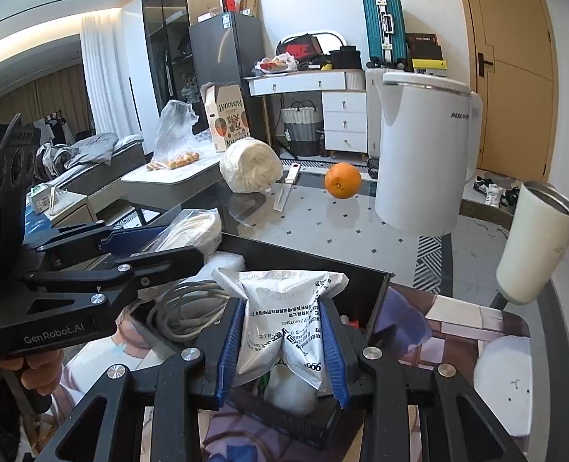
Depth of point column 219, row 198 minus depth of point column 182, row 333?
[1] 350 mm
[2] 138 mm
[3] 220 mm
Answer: [1] 350 mm
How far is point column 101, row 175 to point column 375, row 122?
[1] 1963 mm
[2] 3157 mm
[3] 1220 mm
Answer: [1] 1963 mm
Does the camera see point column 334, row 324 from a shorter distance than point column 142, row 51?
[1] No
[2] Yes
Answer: [2] Yes
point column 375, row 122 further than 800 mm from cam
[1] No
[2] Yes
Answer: [2] Yes
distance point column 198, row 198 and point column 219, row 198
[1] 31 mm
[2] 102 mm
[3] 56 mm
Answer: [3] 56 mm
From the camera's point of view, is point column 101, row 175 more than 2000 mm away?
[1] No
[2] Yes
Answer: [1] No
